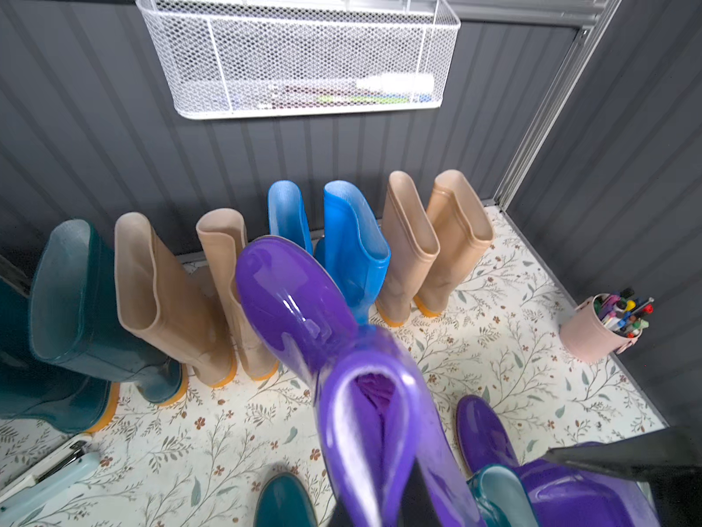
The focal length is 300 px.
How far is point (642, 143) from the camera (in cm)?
57.6
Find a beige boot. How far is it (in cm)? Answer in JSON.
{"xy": [166, 312], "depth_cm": 32.7}
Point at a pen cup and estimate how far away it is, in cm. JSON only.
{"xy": [590, 341], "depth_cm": 60.1}
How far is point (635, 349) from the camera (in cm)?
66.2
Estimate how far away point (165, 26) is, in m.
0.31
